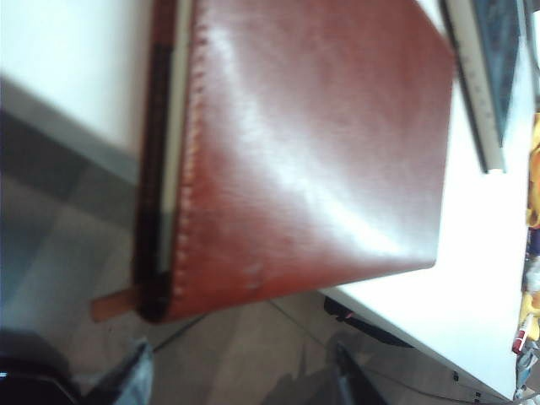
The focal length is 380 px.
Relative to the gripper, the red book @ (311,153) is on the right.
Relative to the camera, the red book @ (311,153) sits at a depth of five inches.
